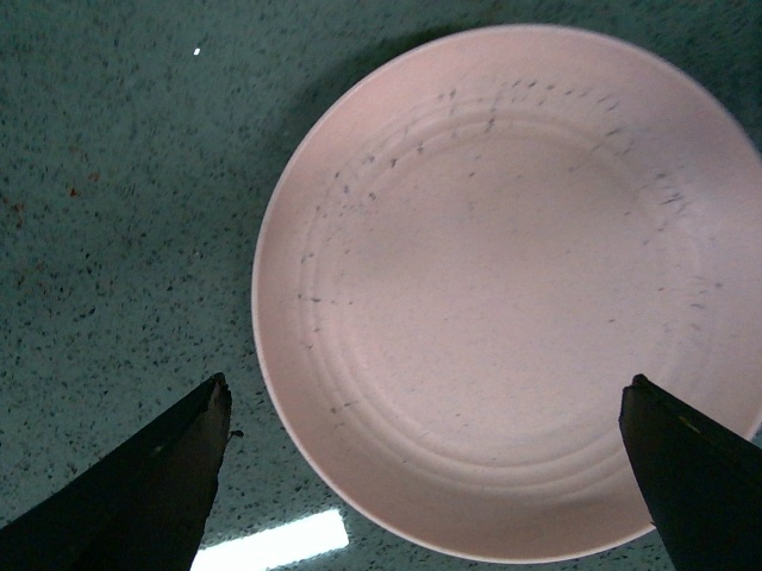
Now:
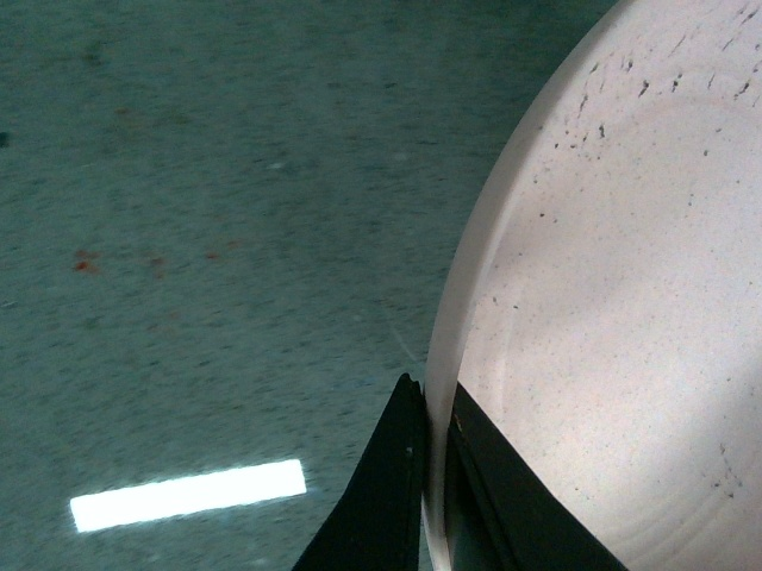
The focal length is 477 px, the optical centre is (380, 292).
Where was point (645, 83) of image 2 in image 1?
moved
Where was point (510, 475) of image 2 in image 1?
on the gripper
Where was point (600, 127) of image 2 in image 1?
moved
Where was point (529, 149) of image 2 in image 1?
moved
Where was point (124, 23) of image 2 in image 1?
out of view
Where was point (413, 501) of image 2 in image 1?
on the gripper
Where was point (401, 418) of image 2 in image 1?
on the gripper
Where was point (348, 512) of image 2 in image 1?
on the gripper
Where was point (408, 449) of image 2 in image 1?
on the gripper
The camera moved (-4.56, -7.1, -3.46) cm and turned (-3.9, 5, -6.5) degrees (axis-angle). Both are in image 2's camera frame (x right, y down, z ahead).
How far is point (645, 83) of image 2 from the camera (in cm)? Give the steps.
Match in image 1: it moved, so can't triangulate
Estimated depth ≈ 10.8 cm
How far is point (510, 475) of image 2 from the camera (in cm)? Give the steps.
Match in image 1: it moves with the camera, so can't triangulate
Estimated depth ≈ 7.1 cm
